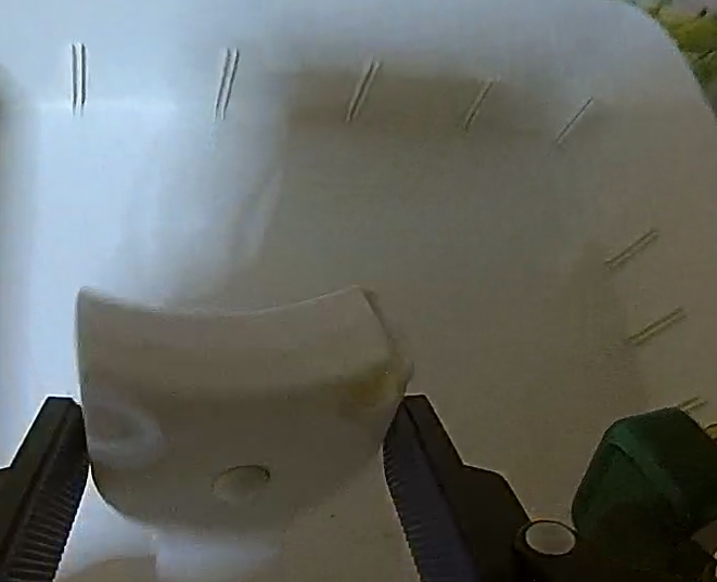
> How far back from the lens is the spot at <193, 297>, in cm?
22.9 centimetres
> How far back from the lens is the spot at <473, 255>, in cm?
27.9 centimetres
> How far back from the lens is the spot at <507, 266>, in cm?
28.3 centimetres
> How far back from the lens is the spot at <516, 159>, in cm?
31.1 centimetres
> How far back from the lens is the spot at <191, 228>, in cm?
24.0 centimetres
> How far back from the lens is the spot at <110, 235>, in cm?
22.7 centimetres
